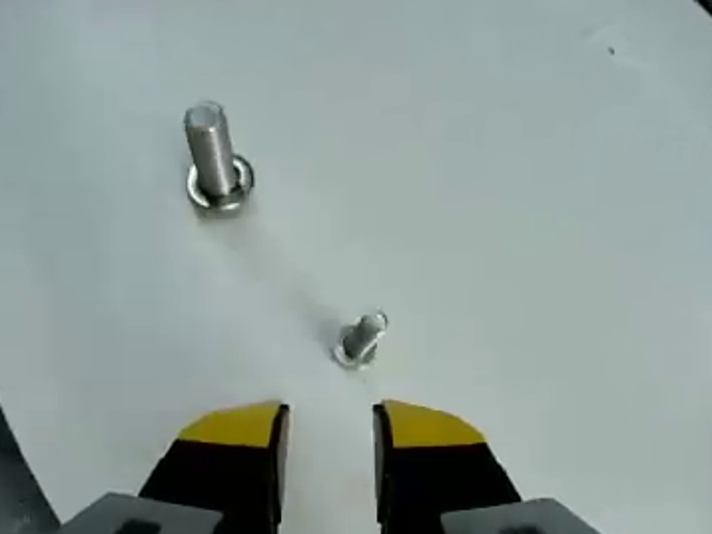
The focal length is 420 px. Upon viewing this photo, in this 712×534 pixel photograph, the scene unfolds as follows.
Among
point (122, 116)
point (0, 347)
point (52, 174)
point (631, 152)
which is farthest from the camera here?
point (631, 152)

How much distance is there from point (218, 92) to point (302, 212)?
108 mm

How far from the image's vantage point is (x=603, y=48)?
0.353 meters

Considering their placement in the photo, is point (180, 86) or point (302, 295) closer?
point (302, 295)

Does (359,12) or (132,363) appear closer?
(132,363)

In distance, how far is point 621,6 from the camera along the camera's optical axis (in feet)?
1.371

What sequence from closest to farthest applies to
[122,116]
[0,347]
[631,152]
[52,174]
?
[0,347] < [52,174] < [122,116] < [631,152]

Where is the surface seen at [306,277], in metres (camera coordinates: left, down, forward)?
(0.025, 0.006, 0.215)

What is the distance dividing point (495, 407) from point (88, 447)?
0.205 m

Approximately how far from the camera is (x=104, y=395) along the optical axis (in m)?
0.176

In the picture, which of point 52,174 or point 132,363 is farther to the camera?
point 52,174

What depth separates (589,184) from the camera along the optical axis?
270 mm

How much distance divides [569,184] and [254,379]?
0.780 ft

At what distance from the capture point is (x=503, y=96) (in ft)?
0.950

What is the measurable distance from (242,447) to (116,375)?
135mm

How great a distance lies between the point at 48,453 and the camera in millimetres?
158

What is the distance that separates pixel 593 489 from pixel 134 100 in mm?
379

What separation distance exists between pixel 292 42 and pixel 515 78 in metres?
0.180

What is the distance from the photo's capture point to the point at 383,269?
0.223 meters

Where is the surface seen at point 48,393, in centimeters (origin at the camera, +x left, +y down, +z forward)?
(15.5, 7.1, 16.9)

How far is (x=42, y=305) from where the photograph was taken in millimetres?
184

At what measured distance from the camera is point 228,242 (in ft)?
0.707

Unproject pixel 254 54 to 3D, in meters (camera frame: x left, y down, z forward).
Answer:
(0.071, -0.152, 0.270)
